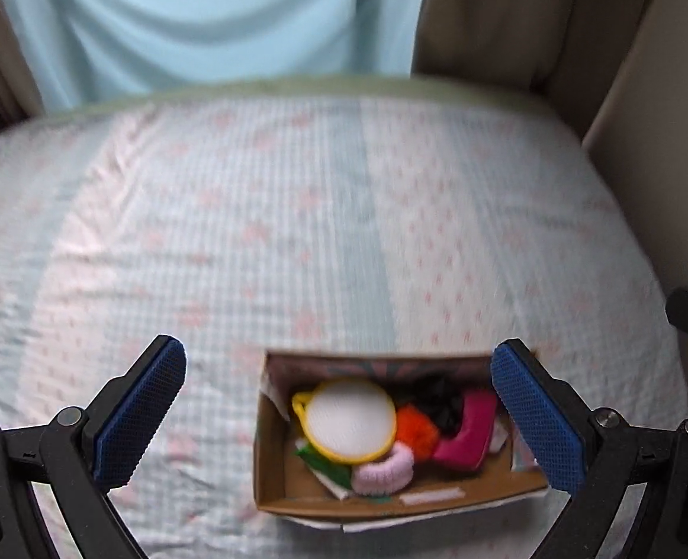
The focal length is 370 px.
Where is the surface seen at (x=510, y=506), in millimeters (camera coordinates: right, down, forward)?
(208, 295, 366)

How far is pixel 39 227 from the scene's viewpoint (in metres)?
0.53

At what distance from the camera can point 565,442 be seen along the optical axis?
0.07 metres

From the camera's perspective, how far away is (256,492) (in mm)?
296

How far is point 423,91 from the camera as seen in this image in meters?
0.73

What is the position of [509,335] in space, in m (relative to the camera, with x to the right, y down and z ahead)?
(0.235, 0.084, 0.483)

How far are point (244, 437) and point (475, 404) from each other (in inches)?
10.87

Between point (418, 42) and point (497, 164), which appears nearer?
point (497, 164)

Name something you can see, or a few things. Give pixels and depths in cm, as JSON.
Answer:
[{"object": "pink scrunchie", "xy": [386, 472], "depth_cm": 33.9}, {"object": "magenta pouch", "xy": [466, 431], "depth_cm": 37.5}, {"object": "orange pompom", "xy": [416, 428], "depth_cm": 37.7}, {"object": "bed", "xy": [280, 230], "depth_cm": 54.9}, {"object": "yellow-rimmed white disc", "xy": [351, 416], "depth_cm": 38.2}, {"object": "cardboard box", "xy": [280, 496], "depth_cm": 35.6}]

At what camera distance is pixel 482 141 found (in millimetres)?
658

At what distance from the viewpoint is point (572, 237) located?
0.56 m

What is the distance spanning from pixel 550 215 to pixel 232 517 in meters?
0.68

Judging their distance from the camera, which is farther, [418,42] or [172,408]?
[418,42]

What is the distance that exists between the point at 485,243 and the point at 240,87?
2.010ft

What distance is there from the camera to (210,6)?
2.331ft

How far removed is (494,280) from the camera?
0.52 meters

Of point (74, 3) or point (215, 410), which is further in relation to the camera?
point (74, 3)

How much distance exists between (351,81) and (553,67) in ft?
1.75
